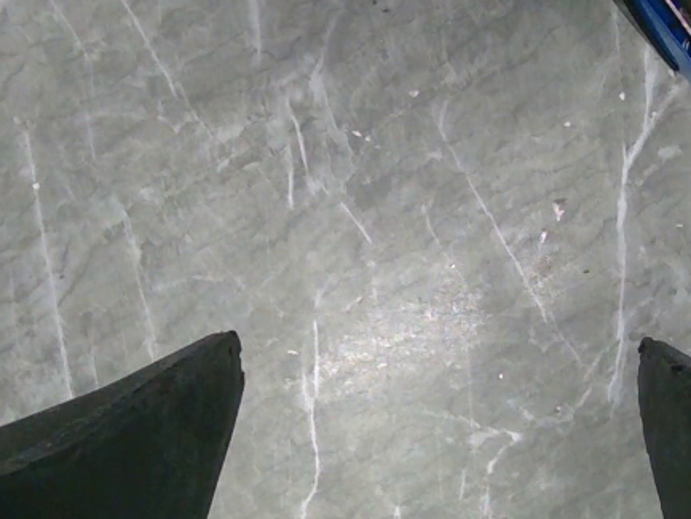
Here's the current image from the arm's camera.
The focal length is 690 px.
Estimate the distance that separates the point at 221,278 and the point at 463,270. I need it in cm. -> 9.9
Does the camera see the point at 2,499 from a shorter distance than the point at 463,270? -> yep
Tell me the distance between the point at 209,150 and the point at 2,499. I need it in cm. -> 20.9
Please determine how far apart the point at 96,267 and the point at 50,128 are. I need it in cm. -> 5.6
